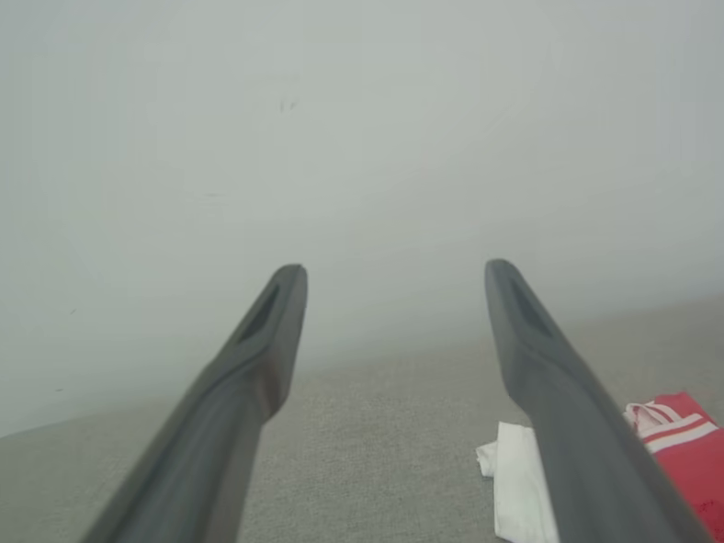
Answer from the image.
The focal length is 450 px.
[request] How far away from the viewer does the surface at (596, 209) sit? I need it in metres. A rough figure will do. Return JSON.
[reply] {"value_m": 0.59}
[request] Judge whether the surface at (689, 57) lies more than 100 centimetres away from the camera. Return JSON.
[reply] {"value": false}
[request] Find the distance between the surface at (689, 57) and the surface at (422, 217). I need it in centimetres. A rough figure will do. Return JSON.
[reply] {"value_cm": 41}
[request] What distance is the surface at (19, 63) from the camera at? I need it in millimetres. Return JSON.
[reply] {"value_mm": 498}
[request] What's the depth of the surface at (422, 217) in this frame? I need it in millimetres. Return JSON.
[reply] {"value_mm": 583}
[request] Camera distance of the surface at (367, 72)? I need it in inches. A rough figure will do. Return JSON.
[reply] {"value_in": 20}
